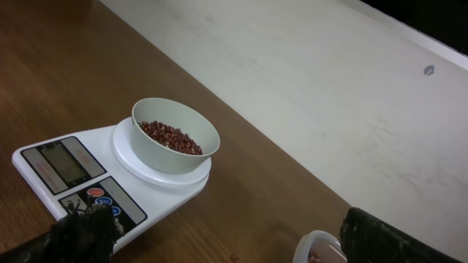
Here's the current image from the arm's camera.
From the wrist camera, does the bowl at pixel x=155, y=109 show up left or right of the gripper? Left.
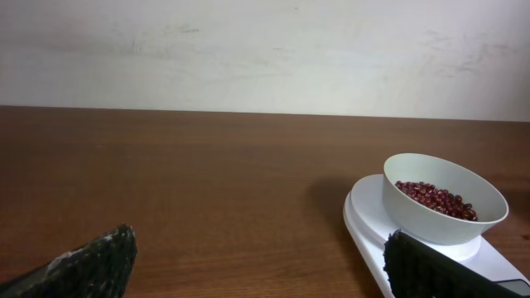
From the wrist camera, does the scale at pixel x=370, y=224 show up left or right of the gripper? Right.
